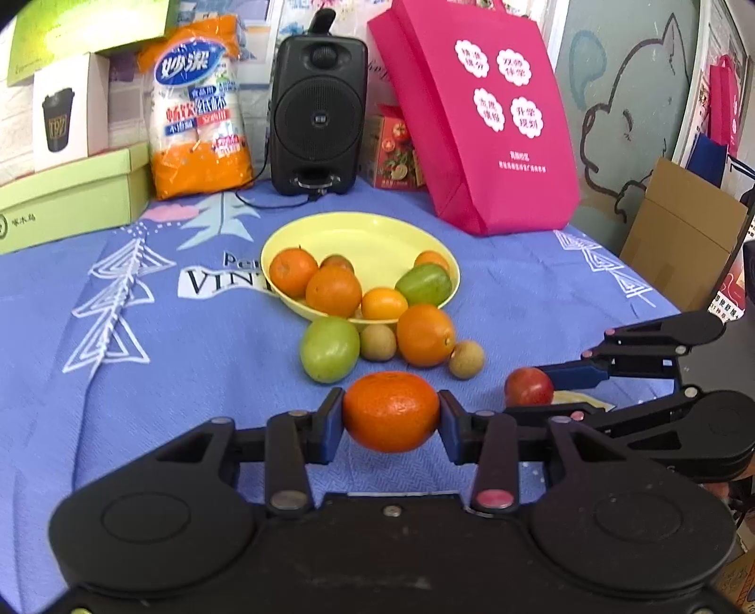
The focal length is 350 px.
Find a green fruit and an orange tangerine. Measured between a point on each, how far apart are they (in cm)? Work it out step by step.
Green fruit: at (423, 284), depth ≈ 27.9 cm
Orange tangerine: at (390, 410), depth ≈ 12.6 cm
Offset in the image plane ≈ 6.4 cm
Depth offset = 27.9 - 12.6 = 15.3 cm
Straight-line distance = sqrt(offset in the image plane^2 + depth offset^2) = sqrt(6.4^2 + 15.3^2) = 16.6 cm
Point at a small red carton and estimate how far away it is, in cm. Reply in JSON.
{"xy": [394, 151], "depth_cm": 48.0}
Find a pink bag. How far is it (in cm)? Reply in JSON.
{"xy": [477, 114], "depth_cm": 42.5}
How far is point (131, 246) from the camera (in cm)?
29.6
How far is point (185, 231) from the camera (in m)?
0.337
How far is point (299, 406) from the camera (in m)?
0.195
